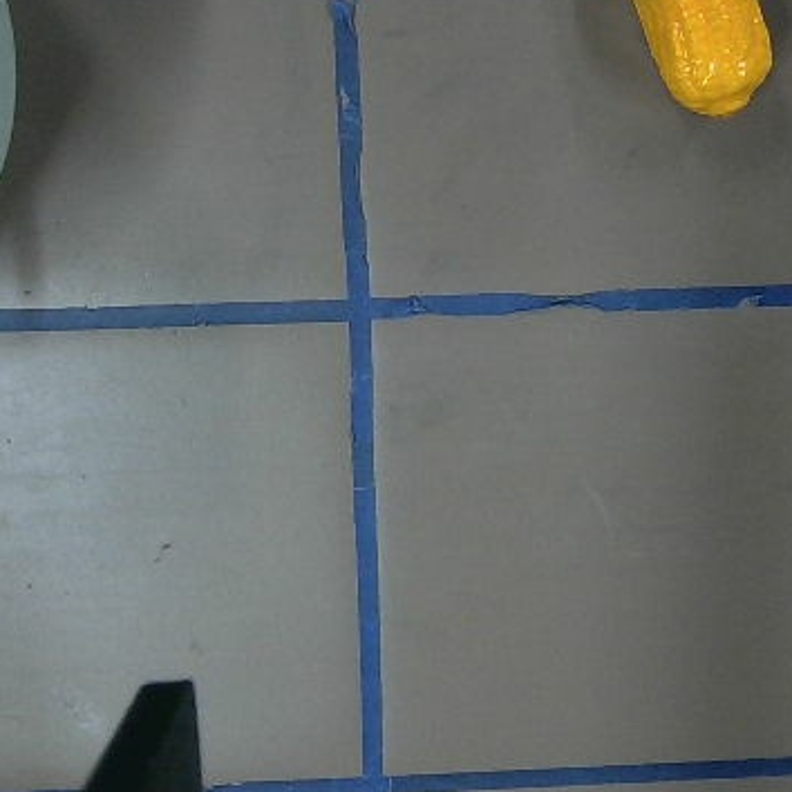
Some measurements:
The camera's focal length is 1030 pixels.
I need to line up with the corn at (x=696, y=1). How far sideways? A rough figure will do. Right: 0.09 metres.
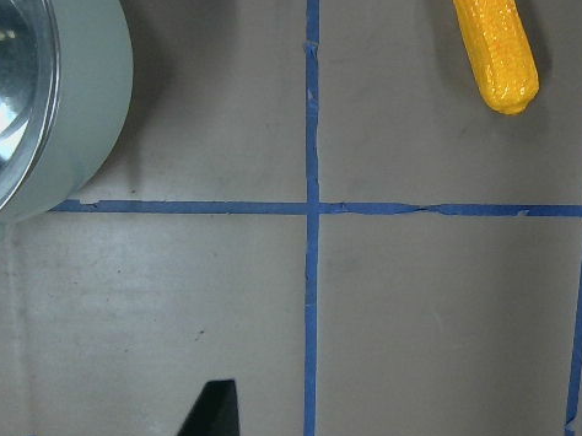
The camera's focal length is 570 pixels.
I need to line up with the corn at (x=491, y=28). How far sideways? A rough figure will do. Right: 0.08 metres.
